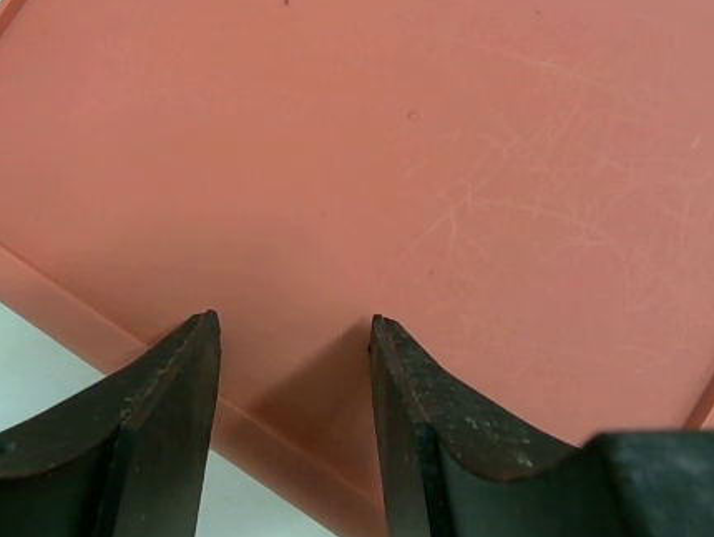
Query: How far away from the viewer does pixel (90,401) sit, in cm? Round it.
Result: 9
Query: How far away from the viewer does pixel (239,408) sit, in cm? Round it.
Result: 15
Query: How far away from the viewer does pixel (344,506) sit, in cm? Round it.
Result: 15
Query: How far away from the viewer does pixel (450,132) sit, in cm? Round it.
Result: 16
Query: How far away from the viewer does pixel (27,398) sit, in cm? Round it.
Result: 29
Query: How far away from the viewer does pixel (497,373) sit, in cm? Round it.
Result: 15
